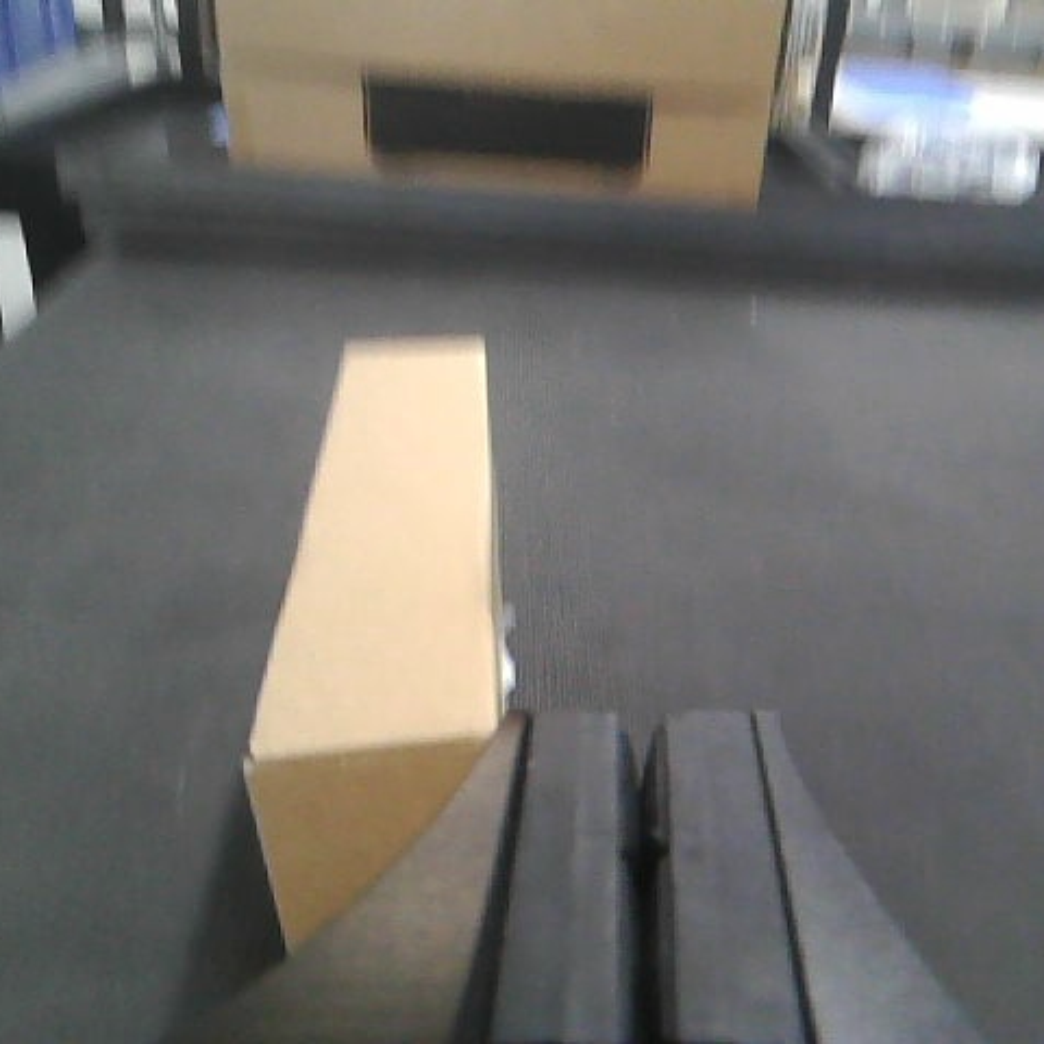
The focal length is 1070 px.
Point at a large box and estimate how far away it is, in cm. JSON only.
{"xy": [581, 96], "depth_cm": 93.6}
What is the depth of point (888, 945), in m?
0.08
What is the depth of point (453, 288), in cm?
91.7
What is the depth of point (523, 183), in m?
0.95
